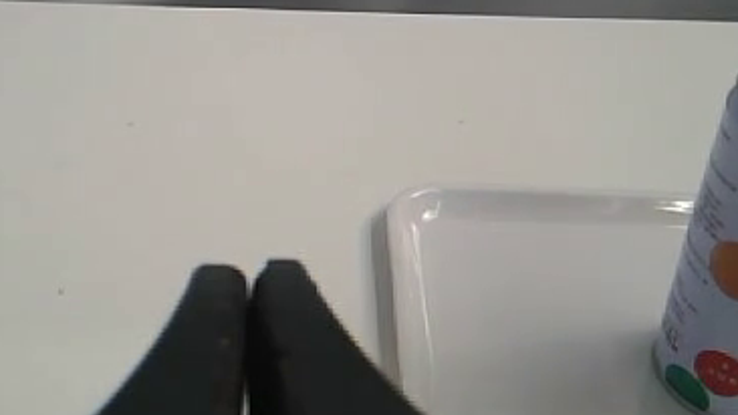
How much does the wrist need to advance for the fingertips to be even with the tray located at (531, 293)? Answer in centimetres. 28.8
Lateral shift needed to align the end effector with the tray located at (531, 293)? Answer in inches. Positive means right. 5.0
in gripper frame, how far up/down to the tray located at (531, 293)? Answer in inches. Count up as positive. -6.4
